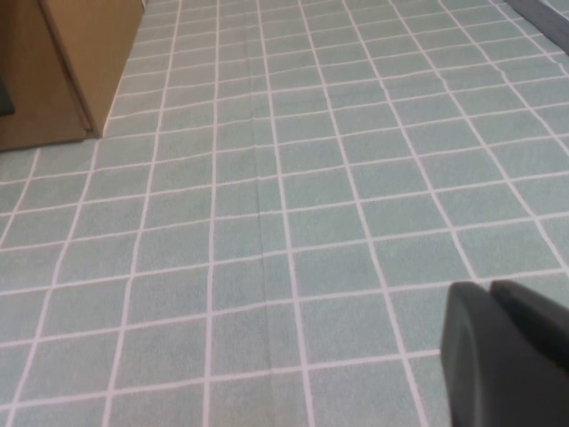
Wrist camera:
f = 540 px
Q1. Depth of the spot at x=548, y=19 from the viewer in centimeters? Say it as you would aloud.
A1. fifty centimetres

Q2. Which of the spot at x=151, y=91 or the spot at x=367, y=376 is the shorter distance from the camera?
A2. the spot at x=367, y=376

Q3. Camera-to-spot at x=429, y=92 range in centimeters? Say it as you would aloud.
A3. forty-four centimetres

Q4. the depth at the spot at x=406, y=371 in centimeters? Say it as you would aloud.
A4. twenty-five centimetres

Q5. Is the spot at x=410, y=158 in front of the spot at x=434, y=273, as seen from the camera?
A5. no

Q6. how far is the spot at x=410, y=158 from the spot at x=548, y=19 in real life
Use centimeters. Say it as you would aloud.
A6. twenty-five centimetres

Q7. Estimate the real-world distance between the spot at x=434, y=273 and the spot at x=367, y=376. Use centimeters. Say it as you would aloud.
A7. seven centimetres

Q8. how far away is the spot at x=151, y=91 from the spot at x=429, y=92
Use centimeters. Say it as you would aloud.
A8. twenty-five centimetres

